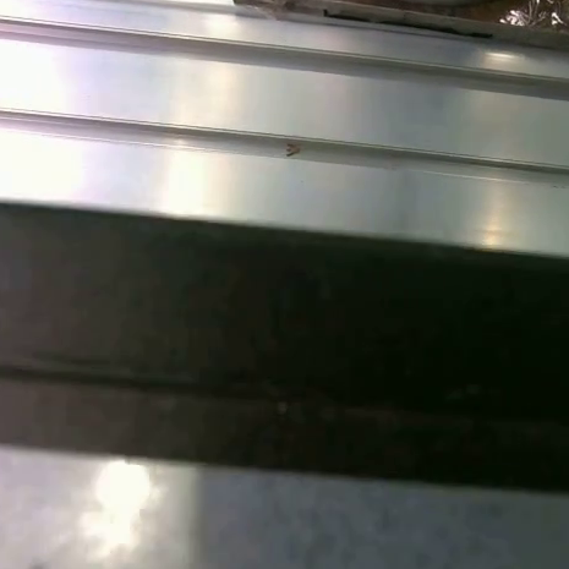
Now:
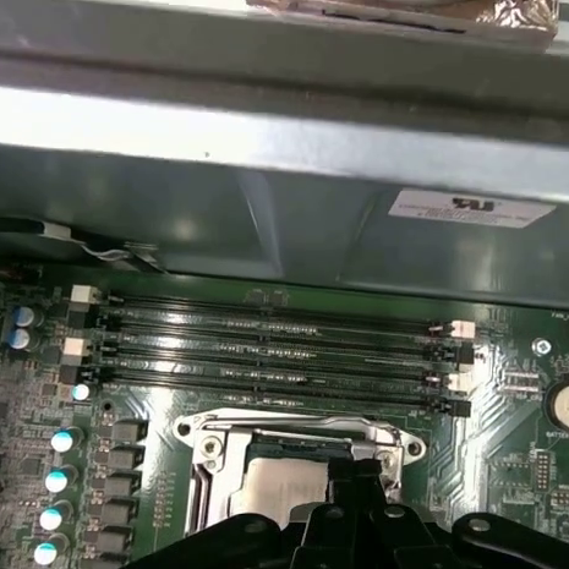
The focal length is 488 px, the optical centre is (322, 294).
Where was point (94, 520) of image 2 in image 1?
out of view
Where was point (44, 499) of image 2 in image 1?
out of view
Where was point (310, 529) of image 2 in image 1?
on the gripper
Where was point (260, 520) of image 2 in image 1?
out of view
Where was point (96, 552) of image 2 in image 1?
out of view
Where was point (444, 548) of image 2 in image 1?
on the gripper
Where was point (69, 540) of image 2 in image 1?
out of view
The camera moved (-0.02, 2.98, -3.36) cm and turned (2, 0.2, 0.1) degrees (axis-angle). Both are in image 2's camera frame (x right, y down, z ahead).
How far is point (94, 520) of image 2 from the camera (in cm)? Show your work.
Same point in image 1: out of view, so can't triangulate
Estimated depth ≈ 18.8 cm
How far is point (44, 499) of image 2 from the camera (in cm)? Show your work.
Same point in image 1: out of view, so can't triangulate
Estimated depth ≈ 18.9 cm
